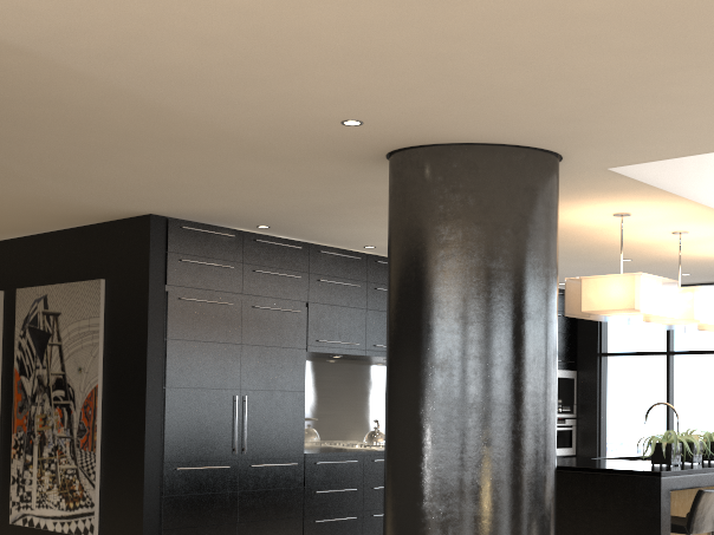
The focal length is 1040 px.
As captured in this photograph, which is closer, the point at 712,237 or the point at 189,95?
the point at 189,95

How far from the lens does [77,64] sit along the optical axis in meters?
4.15

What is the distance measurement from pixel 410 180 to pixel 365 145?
0.29 m

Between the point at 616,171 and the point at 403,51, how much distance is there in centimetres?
230

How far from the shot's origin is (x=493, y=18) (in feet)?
11.9

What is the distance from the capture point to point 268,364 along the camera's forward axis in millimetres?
8006

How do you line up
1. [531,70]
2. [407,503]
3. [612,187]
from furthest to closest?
[612,187]
[407,503]
[531,70]

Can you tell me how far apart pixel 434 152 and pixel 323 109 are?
0.81 meters

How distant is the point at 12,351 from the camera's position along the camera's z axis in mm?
8336

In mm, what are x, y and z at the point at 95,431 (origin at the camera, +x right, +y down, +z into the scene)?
(-1891, 1185, 7430)

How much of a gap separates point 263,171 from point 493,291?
1.58 m

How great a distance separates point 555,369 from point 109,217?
12.0ft

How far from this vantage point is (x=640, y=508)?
240 inches

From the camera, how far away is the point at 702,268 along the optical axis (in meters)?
9.67

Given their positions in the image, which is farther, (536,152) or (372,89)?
(536,152)

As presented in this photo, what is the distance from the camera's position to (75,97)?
4585 mm

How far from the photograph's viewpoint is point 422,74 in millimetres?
4222

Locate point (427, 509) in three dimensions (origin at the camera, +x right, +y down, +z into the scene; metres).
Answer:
(0.35, 1.19, 5.07)

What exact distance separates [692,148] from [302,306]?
3814 mm

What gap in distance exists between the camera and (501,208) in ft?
17.2

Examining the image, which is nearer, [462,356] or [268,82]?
[268,82]

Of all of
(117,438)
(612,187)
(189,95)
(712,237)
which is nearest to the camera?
(189,95)

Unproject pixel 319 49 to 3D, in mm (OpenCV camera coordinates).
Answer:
(-138, -801, 3937)
